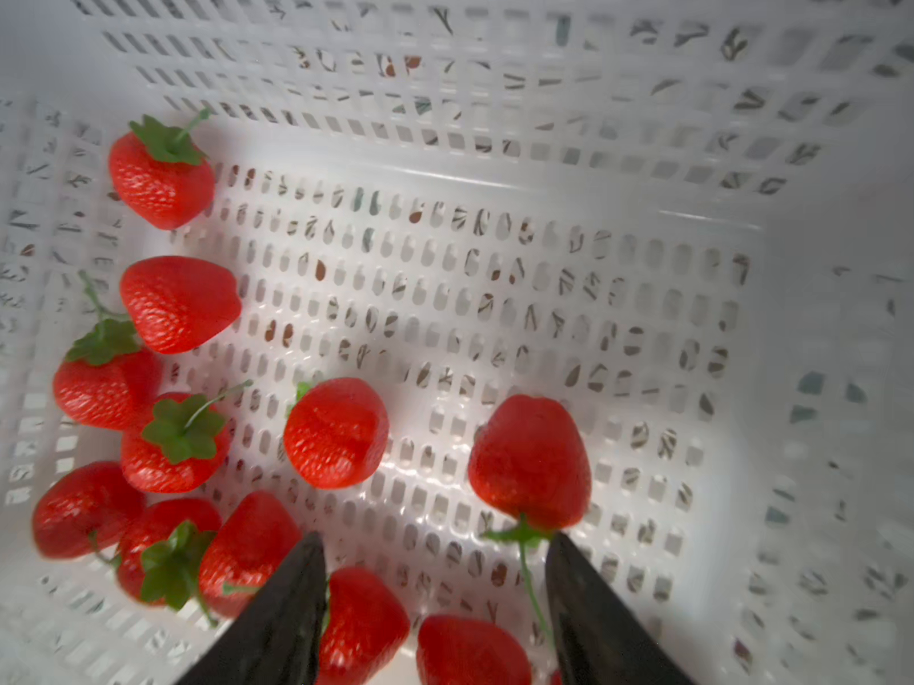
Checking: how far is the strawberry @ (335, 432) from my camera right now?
5.5 in
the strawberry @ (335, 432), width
1.6 in
